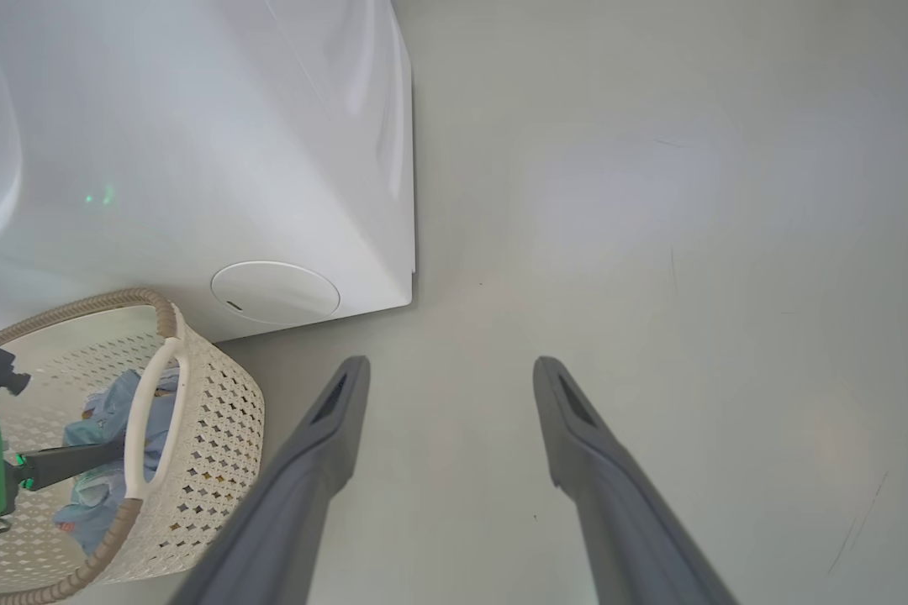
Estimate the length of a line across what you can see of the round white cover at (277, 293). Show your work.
Real size ~ 10.5 cm
Endpoints: (211, 281), (338, 304)
Apparent size = sqrt((338 - 211)**2 + (304 - 281)**2) = 129 px
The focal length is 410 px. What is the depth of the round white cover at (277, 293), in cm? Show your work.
Depth = focal length * real size / apparent size = 410 * 10.5 / 129 = 33.4 cm
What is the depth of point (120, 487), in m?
0.291
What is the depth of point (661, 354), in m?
0.319
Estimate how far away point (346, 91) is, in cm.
31.0
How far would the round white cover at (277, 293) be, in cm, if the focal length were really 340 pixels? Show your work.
Depth = focal length * real size / apparent size = 340 * 10.5 / 129 = 27.7 cm
